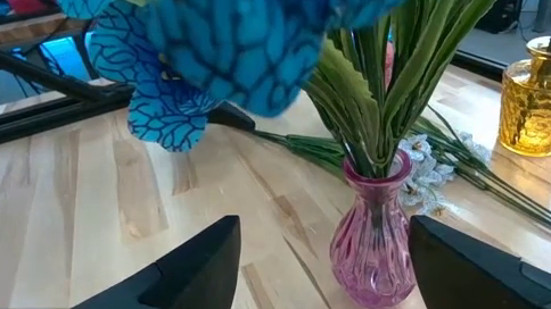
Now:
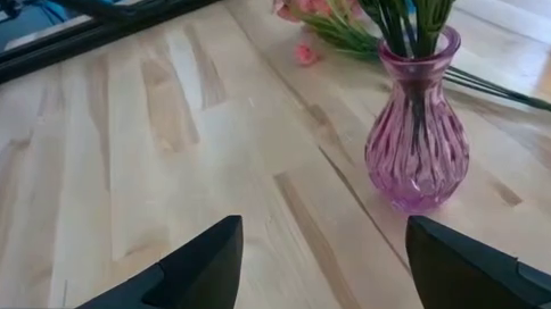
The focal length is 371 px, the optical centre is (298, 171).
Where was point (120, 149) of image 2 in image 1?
[85, 232]
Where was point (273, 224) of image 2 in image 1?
out of view
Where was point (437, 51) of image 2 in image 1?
[392, 174]
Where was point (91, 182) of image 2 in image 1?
[51, 266]
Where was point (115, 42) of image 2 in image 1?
[89, 119]
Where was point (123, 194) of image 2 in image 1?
[84, 282]
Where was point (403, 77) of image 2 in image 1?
[364, 193]
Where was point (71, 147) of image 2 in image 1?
[32, 227]
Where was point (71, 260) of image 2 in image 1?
out of view
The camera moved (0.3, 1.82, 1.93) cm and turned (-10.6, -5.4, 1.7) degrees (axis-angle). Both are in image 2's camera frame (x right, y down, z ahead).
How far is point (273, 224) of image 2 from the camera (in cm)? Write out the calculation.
In image 1: out of view, so can't triangulate
Estimated depth ≈ 26.0 cm
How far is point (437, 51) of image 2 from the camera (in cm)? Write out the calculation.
In image 1: (392, 174)
Lens distortion: small
Corrected for the turn = (392, 174) rotated by (10.6, 5.4, -1.7) degrees = (431, 100)
Disparity in y = 100 - 51 = 49 px
Pixels from centre = 100 - 171 = -71 px
Depth = (focal length × move down - pixels from centre × move ahead) / disparity = (371 × 1.82 - (-71) × 1.93) / 49 = (675.22 - (-137.03)) / 49 = 812.25 / 49 = 16.6 cm
